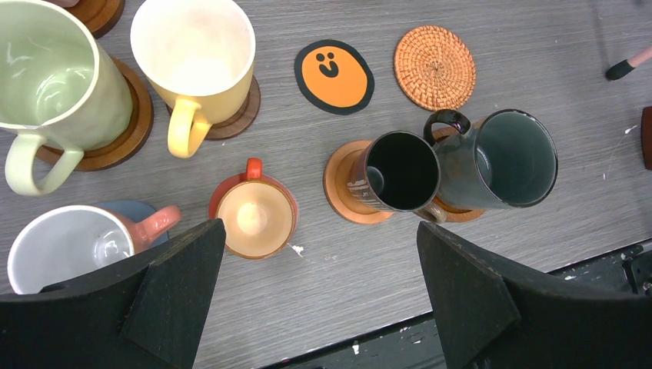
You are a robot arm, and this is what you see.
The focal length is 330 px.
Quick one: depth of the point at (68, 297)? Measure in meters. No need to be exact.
0.06
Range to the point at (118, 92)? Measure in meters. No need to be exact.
0.25
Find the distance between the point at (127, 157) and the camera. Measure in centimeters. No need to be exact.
30
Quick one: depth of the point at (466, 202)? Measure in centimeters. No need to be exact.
33
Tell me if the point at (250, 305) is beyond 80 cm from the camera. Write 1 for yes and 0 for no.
0
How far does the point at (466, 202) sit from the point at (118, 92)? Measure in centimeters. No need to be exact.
32
